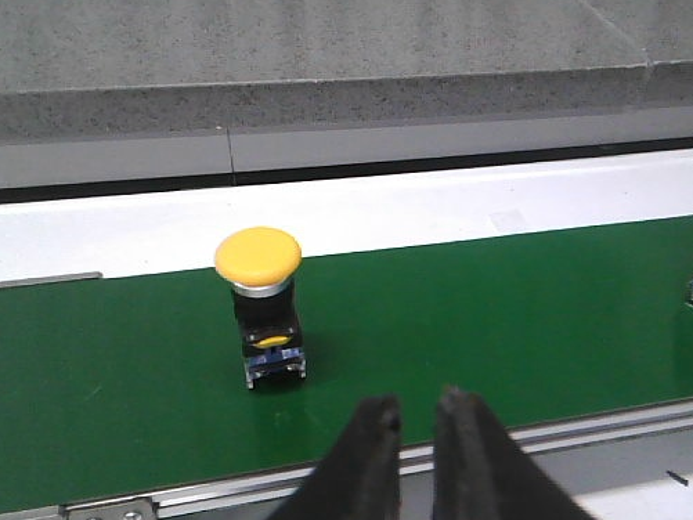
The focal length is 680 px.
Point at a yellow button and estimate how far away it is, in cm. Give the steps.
Pixel: (256, 257)
Edge pixels: (215, 257), (300, 257)
Span in the image = 300 − 215 = 85 px
True span ≈ 3.7 cm
Distance from the camera = focal length × true span / span in the image = 680 × 3.7 / 85 = 29.6 cm
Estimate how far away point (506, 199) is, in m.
0.600
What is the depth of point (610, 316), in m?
0.390
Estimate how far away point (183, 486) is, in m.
0.297
